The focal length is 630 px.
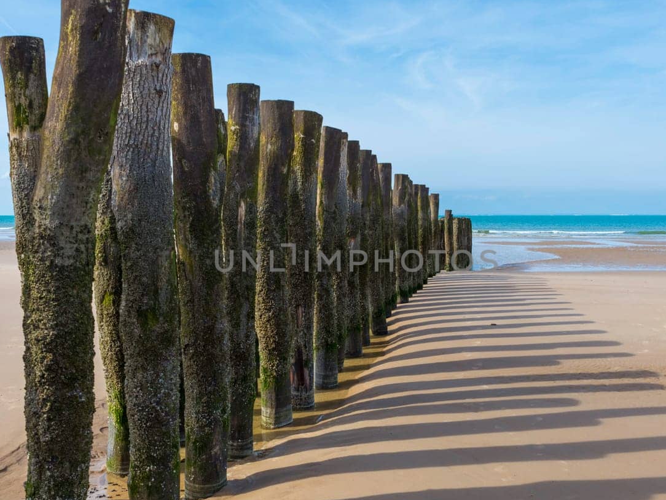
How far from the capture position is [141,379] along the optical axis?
141 inches

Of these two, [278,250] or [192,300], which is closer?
[192,300]

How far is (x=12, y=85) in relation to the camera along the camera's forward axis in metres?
3.76

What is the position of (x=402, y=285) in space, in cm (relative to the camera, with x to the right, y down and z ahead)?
(165, 83, 1480)

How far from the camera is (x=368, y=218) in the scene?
34.9 feet

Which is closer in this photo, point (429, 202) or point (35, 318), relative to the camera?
point (35, 318)

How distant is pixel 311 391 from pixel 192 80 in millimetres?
3689

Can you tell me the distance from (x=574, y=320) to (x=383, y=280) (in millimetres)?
3502

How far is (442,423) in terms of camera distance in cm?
545

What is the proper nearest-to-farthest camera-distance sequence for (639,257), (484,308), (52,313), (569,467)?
(52,313)
(569,467)
(484,308)
(639,257)

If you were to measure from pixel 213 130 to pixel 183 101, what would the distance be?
27cm

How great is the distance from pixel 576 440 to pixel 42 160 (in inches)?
167

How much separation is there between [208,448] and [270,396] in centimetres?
165

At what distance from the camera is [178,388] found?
369 centimetres

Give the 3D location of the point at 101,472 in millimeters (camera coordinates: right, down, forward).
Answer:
(-1912, 1837, 5209)

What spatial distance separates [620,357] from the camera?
774 cm

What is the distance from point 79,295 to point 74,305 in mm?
53

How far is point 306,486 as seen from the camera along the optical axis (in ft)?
14.0

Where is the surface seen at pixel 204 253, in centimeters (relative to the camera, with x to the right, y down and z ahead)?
(-87, 2, 429)

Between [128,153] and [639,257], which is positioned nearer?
[128,153]

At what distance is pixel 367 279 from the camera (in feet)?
33.2

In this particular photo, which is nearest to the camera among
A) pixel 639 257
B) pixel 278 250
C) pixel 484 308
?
pixel 278 250

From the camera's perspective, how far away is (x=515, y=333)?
31.5 ft
